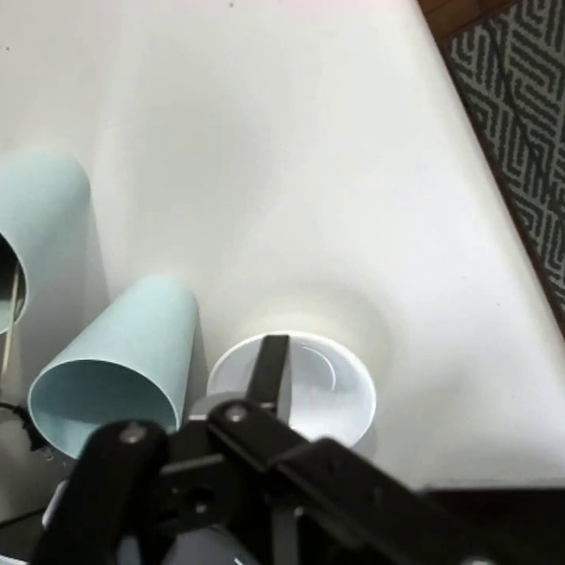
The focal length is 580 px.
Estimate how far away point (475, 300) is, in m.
0.449
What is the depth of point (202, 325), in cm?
46.5
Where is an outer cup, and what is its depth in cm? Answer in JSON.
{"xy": [112, 379], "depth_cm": 40.9}
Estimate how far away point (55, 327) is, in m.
0.465
